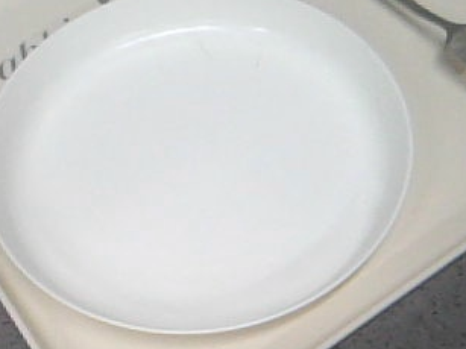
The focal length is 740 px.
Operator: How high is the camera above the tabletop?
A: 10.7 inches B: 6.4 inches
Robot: A
